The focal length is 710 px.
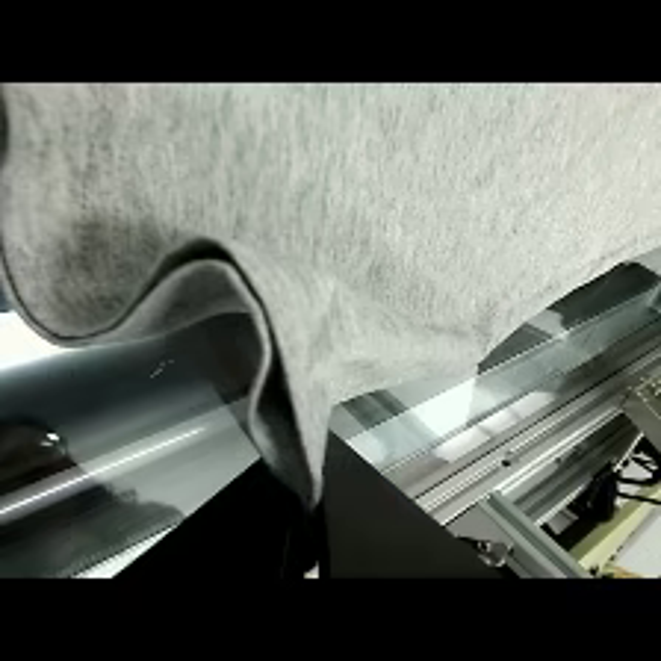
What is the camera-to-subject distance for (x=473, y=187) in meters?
0.211

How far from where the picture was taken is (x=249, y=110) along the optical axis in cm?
13.6

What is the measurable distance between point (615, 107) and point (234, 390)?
16.3 cm

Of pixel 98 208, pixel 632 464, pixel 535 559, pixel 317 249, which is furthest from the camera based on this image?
pixel 632 464

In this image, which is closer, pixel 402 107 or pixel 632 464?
pixel 402 107

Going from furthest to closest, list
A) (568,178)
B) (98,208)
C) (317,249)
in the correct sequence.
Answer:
(568,178) → (317,249) → (98,208)

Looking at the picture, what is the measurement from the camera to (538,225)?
256 mm

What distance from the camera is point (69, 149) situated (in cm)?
11.5

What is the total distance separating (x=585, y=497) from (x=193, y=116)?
607 millimetres

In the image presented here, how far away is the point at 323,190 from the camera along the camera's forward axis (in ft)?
0.538

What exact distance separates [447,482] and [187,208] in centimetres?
29.0

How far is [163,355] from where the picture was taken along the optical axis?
0.173m

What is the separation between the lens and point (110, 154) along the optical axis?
0.121 metres

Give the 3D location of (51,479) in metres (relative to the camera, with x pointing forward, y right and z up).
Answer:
(0.176, -0.064, -0.034)

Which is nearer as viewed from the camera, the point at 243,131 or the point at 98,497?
the point at 243,131

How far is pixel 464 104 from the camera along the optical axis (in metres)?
0.185

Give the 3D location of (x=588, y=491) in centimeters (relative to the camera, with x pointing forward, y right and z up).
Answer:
(63.1, 25.0, -13.3)

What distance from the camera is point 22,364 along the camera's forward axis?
0.147 m

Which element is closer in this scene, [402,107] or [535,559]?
[402,107]

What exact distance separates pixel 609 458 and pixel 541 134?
1.592ft

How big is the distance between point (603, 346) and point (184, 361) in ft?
1.047

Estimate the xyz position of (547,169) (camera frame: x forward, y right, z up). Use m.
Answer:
(0.236, 0.080, 0.058)

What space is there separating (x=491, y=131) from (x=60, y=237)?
0.423 ft
